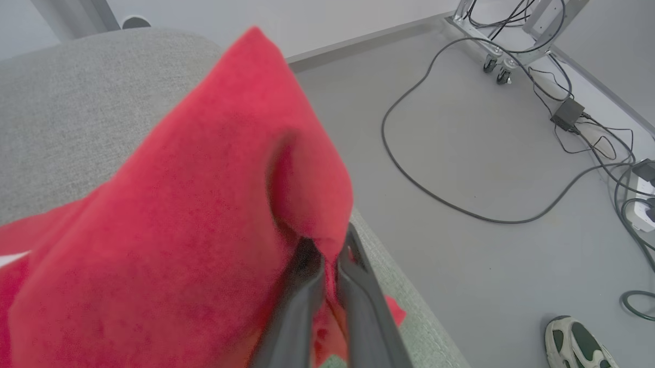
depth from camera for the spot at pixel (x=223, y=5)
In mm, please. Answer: 506 millimeters
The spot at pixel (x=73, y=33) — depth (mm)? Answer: 368 millimeters
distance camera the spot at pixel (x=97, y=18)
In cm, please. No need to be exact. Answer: 40 centimeters
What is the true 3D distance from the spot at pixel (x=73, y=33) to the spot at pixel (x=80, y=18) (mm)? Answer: 25 millimeters
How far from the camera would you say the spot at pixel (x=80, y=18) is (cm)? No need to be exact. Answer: 37 centimeters
